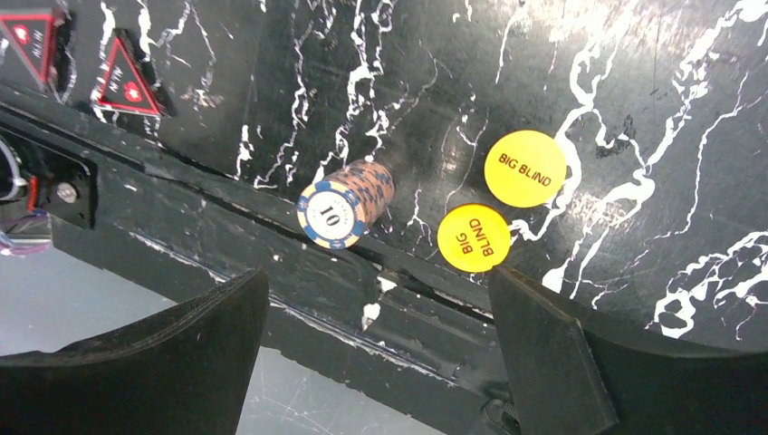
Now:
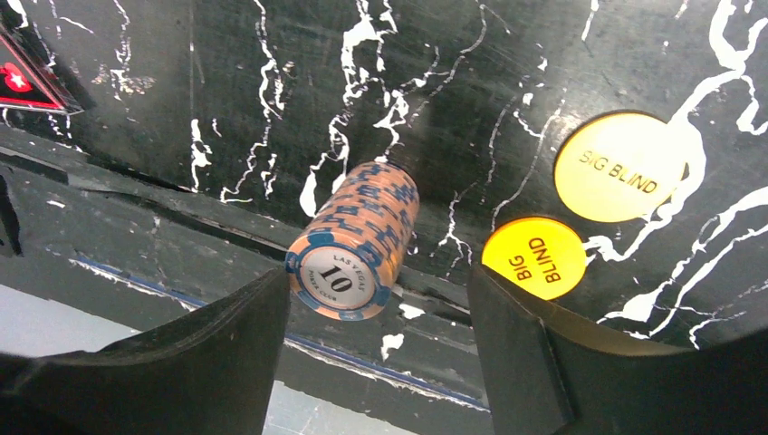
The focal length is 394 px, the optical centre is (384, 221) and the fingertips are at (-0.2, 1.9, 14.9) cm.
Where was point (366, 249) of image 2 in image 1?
[350, 193]
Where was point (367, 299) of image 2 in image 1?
[348, 231]
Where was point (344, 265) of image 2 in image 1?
[336, 205]
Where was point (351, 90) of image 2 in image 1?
[352, 109]
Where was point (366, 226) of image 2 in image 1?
[352, 183]
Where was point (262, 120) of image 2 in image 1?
[291, 127]
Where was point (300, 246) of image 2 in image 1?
[309, 192]
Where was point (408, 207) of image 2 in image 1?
[384, 187]
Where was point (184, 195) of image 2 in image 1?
[227, 183]
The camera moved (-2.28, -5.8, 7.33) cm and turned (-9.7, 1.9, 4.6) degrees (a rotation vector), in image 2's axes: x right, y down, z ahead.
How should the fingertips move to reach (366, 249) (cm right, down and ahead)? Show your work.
Same point in image 1: (350, 193)
Lens distortion: small
With the camera's turn undone = (350, 193) rotated by (9.7, -1.9, -4.6) degrees = (331, 128)
Disparity in y = 128 - 249 = -121 px
Pixels from centre = 128 - 221 = -93 px
Depth = (focal length · move down - pixels from centre · move ahead) / disparity = (394 · (-5.8) - (-93) · 7.33) / (-121) = (-2285.2 - (-681.69)) / (-121) = -1603.51 / (-121) = 13.3 cm
Right of the camera = (x - centre x) · depth / focal length = (366 - 384) · 13.3 / 394 = -0.6 cm
Down from the camera = (y - centre y) · depth / focal length = (249 - 221) · 13.3 / 394 = 0.9 cm
From the fingertips = (right, down, depth) - fingertips = (-0.6, 0.9, 13.3) - (-0.2, 1.9, 14.9) = (-0.4, -1.0, -1.6) cm
Between the fingers? no
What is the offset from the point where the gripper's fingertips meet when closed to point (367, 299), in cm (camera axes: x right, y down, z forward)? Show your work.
Same point in image 1: (348, 231)
Lens distortion: small
With the camera's turn undone = (348, 231) rotated by (9.7, -1.9, -4.6) degrees = (333, 167)
Disparity in y = 167 - 299 = -132 px
Pixels from centre = 167 - 221 = -54 px
Depth = (focal length · move down - pixels from centre · move ahead) / disparity = (394 · (-5.8) - (-54) · 7.33) / (-132) = (-2285.2 - (-395.82)) / (-132) = -1889.38 / (-132) = 14.3 cm
Right of the camera = (x - centre x) · depth / focal length = (367 - 384) · 14.3 / 394 = -0.6 cm
Down from the camera = (y - centre y) · depth / focal length = (299 - 221) · 14.3 / 394 = 2.8 cm
From the fingertips = (right, down, depth) - fingertips = (-0.6, 2.8, 14.3) - (-0.2, 1.9, 14.9) = (-0.4, 0.9, -0.6) cm
Between the fingers? yes
